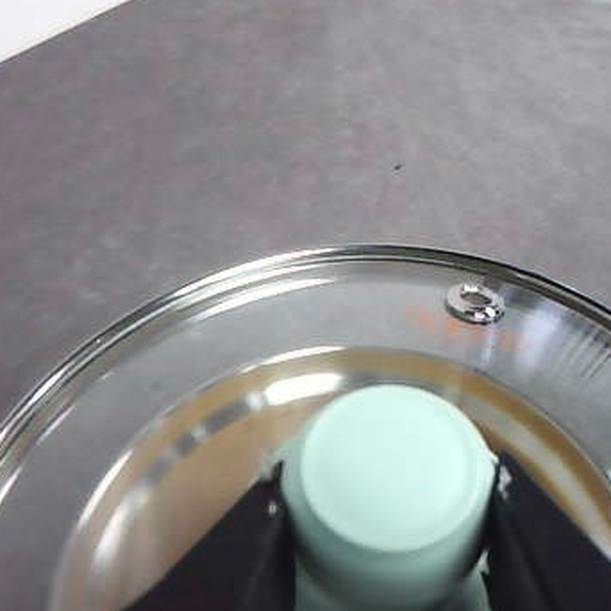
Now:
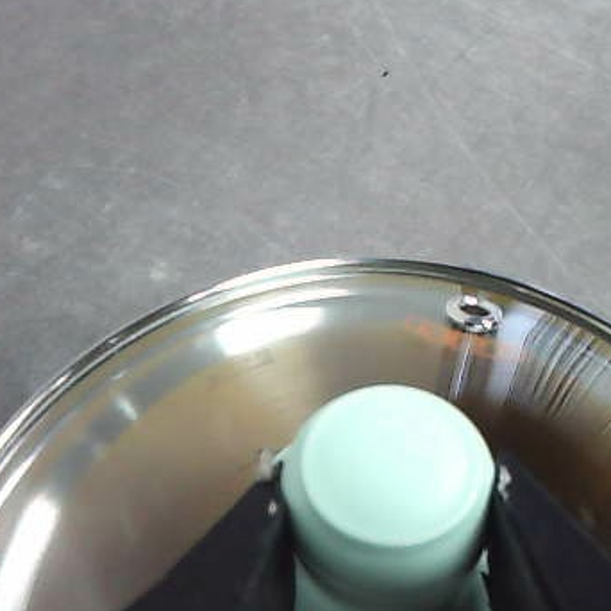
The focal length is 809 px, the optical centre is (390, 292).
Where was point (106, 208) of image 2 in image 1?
[152, 267]
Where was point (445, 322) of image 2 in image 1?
moved
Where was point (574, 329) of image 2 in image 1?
moved
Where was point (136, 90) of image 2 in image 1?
[184, 166]
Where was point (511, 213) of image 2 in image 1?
hidden
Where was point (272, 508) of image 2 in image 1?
on the gripper
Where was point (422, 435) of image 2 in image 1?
moved
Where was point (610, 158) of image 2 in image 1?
[583, 256]
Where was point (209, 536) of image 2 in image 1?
on the gripper
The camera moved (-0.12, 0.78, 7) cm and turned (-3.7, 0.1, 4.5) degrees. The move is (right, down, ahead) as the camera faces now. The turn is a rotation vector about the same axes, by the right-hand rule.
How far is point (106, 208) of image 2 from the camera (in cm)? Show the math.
In image 1: (152, 267)
Lens distortion: small
With the camera's turn undone = (152, 267) rotated by (3.7, -0.1, -4.5) degrees = (146, 233)
Shift in x = 146 - 106 = 40 px
Pixels from centre = 146 - 390 = -244 px
Depth = (focal length * move right - pixels from centre * move ahead) / shift = (809 * (-0.12) - (-244) * 7) / 40 = (-97.08 - (-1708)) / 40 = 1610.92 / 40 = 40.3 cm
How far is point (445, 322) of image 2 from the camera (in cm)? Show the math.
In image 1: it moved, so can't triangulate
Depth: about 17.7 cm
